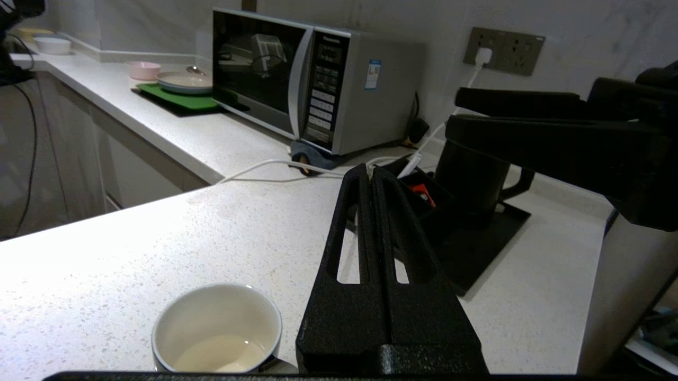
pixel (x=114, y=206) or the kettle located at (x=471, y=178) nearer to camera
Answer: The kettle located at (x=471, y=178)
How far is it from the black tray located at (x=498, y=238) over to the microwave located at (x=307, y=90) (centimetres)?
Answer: Approximately 49.2 cm
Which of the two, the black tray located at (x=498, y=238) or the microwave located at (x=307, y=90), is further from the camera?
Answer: The microwave
